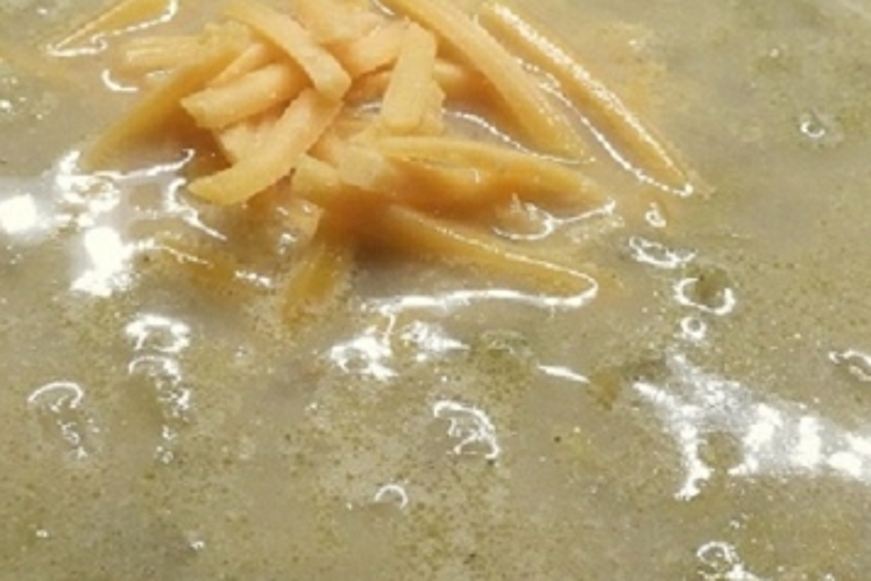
Where along the depth axis is the shredded cheese, counting from the camera? I need it in metres.

0.322 metres

